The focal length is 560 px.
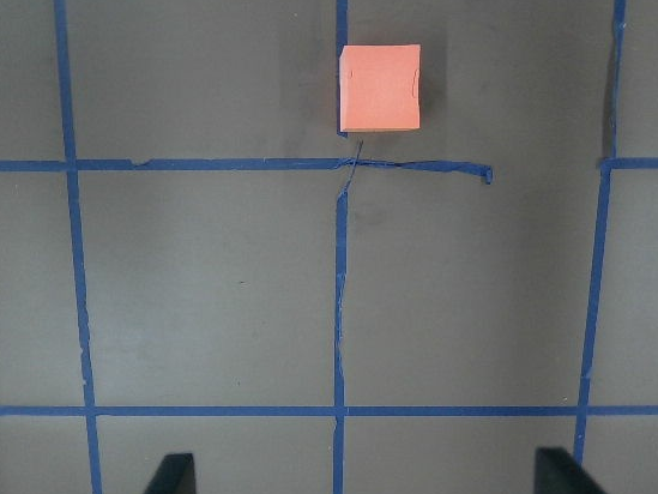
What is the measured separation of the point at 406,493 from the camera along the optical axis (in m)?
0.555

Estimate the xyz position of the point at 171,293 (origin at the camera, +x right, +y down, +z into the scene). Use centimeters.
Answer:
(-14.8, 4.3, 52.0)

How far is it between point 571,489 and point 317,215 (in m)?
0.401

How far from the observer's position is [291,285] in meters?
0.520

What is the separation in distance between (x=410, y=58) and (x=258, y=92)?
0.138 metres

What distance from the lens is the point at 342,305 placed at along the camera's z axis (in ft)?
1.717

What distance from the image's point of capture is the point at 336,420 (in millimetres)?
541

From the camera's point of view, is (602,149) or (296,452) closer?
(602,149)

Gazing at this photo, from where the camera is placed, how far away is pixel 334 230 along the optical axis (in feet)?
1.681

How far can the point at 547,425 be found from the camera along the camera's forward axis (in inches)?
21.43

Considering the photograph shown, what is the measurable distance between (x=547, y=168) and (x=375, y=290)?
0.621ft

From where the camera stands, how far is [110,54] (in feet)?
1.592

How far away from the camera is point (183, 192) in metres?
0.505

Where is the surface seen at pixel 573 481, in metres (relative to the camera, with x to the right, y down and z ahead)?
(0.055, 0.053, 0.125)

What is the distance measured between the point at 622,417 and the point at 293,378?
1.066ft

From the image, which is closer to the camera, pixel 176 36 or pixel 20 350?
pixel 176 36

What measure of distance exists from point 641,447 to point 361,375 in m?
0.289

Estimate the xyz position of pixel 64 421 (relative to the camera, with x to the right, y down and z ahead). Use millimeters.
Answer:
(-262, 172, 539)

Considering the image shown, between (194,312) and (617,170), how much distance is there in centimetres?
40.8

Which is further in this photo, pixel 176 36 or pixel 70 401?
pixel 70 401

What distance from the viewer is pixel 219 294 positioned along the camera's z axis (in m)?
0.520
